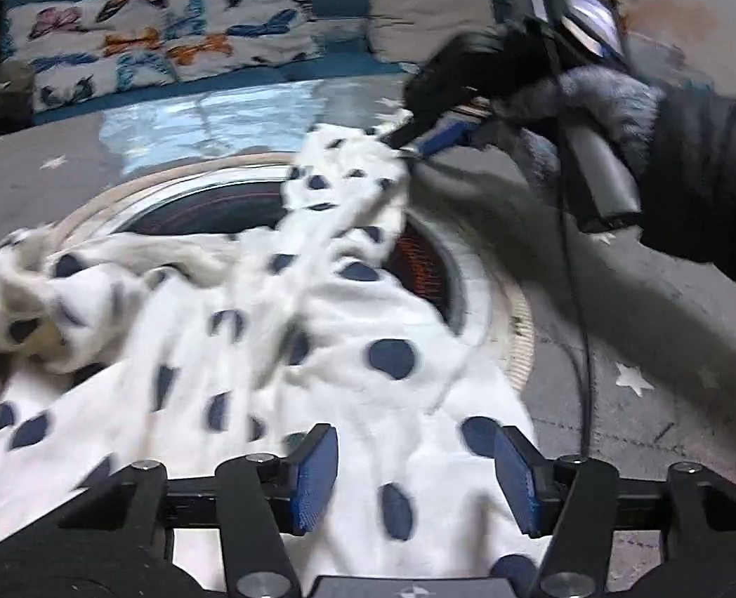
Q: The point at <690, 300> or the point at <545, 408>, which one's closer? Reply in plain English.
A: The point at <545, 408>, by the look of it.
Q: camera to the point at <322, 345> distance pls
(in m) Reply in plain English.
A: I'd estimate 0.248 m.
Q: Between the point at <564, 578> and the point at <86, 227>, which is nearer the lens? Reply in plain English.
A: The point at <564, 578> is closer.
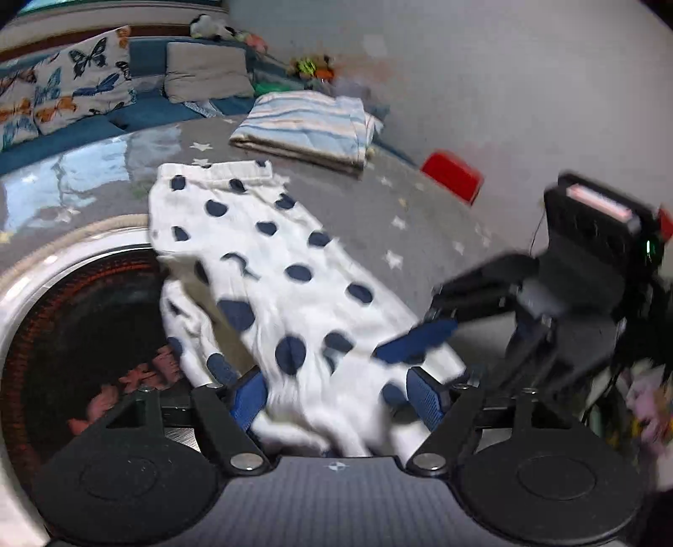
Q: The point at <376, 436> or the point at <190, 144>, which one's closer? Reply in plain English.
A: The point at <376, 436>, by the look of it.
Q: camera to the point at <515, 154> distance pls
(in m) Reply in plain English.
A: I'd estimate 1.440 m.
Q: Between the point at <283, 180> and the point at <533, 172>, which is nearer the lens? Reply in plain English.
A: The point at <283, 180> is closer.
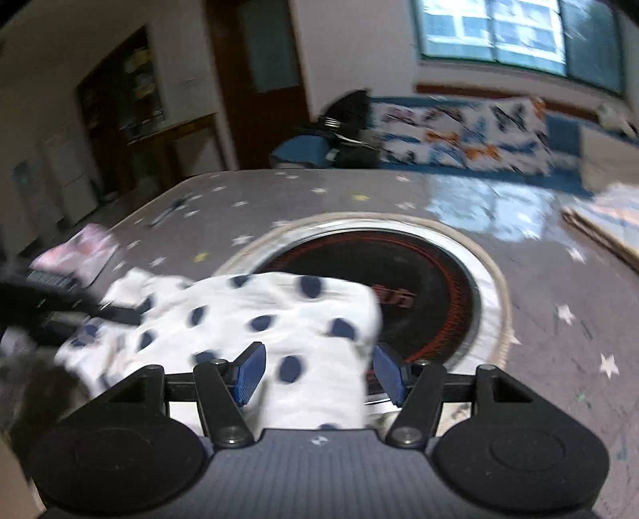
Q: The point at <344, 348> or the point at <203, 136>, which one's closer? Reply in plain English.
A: The point at <344, 348>, by the look of it.
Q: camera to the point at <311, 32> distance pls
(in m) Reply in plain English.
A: I'd estimate 1.644 m.
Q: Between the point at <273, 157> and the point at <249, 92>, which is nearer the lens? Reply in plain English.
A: The point at <273, 157> is closer.
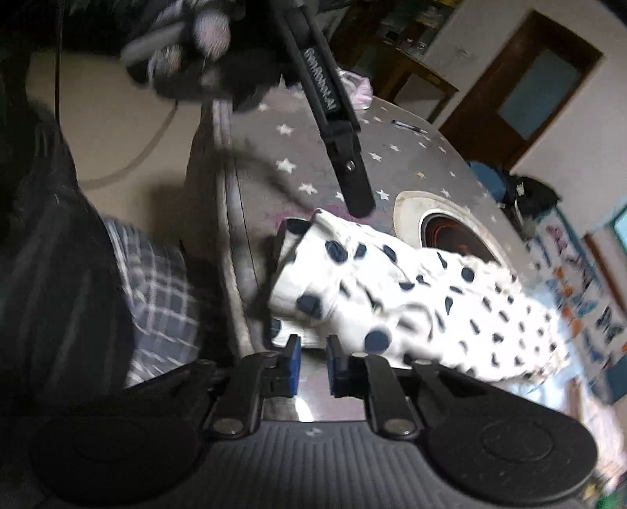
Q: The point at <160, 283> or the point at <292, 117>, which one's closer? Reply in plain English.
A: The point at <160, 283>, by the look of it.
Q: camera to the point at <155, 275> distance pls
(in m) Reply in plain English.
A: I'd estimate 0.233 m.
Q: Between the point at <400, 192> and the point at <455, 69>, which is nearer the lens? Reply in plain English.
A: The point at <400, 192> is closer.
